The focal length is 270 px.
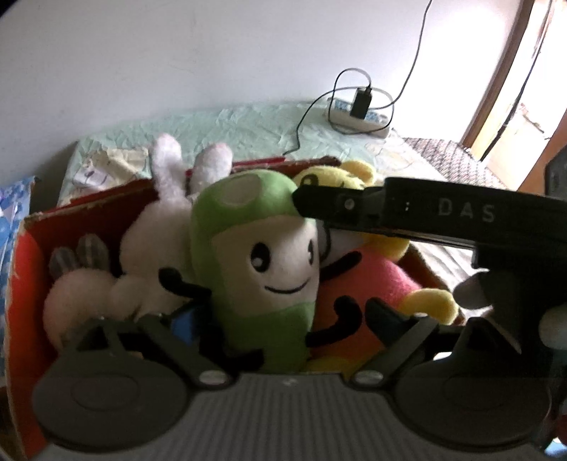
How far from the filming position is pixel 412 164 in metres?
0.545

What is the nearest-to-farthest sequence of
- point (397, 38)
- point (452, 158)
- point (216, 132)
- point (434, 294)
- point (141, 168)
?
1. point (434, 294)
2. point (141, 168)
3. point (216, 132)
4. point (397, 38)
5. point (452, 158)

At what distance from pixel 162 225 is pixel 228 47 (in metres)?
0.495

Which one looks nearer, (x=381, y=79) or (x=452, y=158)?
(x=381, y=79)

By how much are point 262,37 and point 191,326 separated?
0.593 metres

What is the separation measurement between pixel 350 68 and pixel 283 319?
2.368 feet

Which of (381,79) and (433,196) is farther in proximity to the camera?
(381,79)

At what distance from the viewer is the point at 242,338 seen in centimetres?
12.6

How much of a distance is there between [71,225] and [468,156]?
1436 mm

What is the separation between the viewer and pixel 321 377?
0.194 feet

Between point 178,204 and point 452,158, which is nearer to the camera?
point 178,204

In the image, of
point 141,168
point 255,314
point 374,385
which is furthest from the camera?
point 141,168

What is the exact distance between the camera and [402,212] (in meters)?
0.089

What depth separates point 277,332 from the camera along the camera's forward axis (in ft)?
0.421

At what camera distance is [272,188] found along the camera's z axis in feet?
0.441

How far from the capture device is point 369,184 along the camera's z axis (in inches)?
8.32

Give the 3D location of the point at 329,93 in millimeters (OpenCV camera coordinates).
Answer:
(125, -381, 660)

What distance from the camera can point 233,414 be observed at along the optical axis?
0.046m

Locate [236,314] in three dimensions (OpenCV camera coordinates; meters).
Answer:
(-0.023, 0.041, 0.124)

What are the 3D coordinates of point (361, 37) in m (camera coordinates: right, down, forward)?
(0.202, -0.517, 0.551)

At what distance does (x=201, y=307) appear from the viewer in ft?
0.386

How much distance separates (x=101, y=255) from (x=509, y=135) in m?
2.907

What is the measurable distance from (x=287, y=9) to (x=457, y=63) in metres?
0.776
